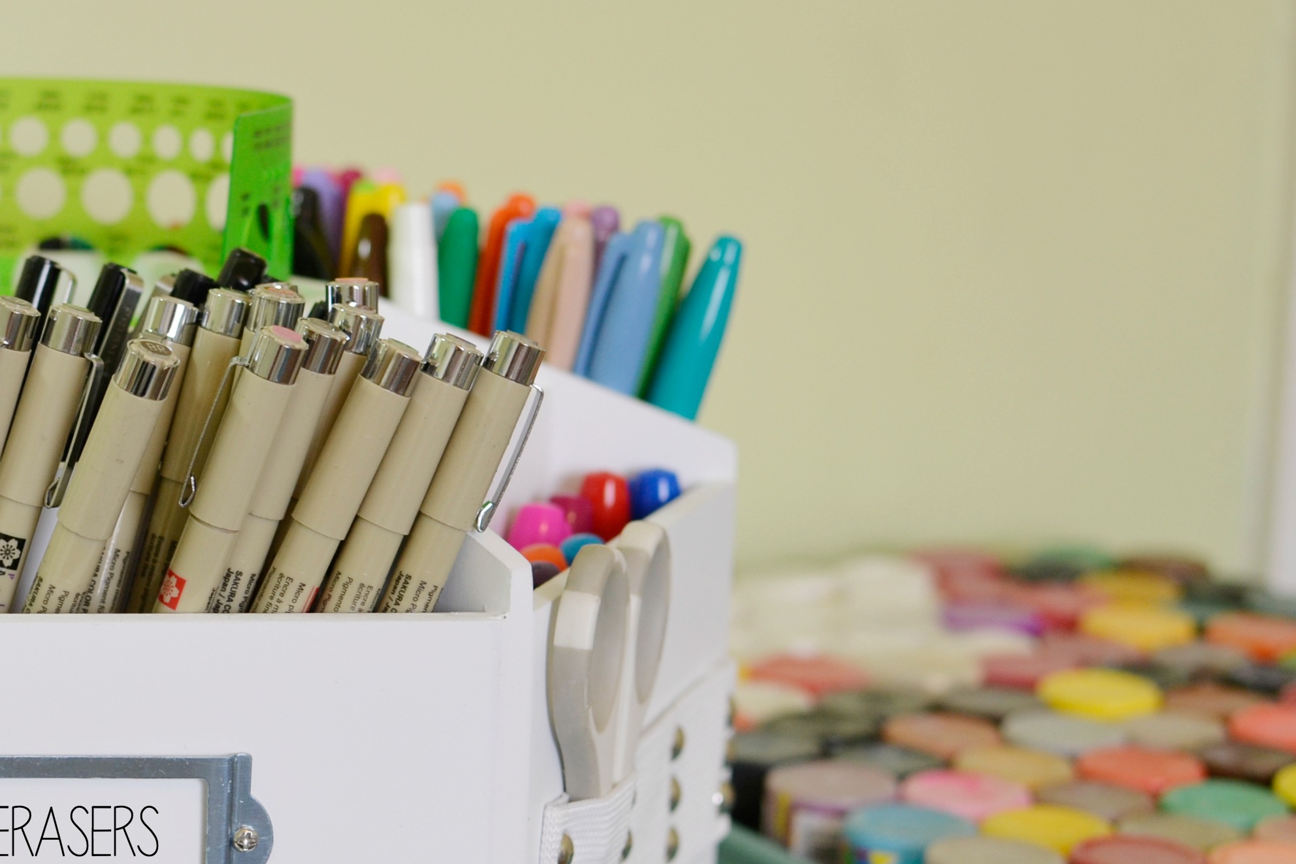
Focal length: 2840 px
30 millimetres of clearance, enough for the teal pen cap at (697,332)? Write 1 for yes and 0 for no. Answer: 1
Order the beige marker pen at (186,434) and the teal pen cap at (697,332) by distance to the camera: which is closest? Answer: beige marker pen
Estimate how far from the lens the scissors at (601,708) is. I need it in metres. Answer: 0.555
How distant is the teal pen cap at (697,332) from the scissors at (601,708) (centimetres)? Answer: 14.6
